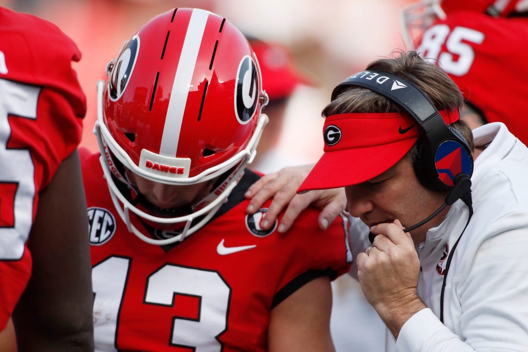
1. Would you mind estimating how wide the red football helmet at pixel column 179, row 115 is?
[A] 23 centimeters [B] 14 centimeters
A
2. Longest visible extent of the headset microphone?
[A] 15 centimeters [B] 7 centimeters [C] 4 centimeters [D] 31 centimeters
A
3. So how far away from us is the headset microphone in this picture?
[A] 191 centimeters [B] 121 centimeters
B
